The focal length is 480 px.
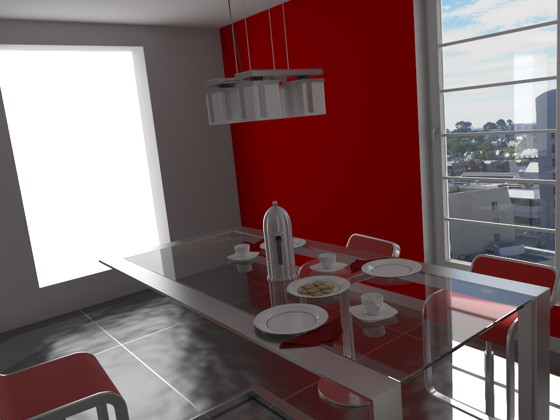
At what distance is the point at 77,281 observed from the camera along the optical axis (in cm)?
455

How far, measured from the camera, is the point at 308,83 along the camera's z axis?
1.64 m

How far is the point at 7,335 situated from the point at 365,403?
3137 millimetres

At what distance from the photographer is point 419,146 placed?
3.53m

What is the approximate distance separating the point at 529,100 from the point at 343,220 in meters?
1.80

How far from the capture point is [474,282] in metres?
1.56

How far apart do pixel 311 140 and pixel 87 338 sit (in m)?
2.53

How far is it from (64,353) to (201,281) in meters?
2.41

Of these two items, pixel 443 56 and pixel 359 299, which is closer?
pixel 359 299

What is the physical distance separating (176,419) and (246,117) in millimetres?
1897

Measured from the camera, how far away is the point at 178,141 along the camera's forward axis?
16.6 feet

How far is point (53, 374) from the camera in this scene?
5.79ft

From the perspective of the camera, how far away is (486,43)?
123 inches

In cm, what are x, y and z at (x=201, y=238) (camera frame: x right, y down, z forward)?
(-41, 15, 254)

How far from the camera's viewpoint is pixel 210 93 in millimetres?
1710

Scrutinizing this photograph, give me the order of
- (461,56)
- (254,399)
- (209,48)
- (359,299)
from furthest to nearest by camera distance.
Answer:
(209,48), (461,56), (254,399), (359,299)

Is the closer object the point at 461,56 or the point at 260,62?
the point at 461,56

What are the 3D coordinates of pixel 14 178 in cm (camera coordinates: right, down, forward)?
(-227, -27, 415)

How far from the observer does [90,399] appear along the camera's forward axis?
1.59m

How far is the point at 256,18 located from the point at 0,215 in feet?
9.61

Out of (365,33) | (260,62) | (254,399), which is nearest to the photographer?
(254,399)

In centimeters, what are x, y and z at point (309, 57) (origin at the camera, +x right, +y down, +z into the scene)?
(26, -133, 425)

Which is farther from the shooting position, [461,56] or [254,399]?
[461,56]
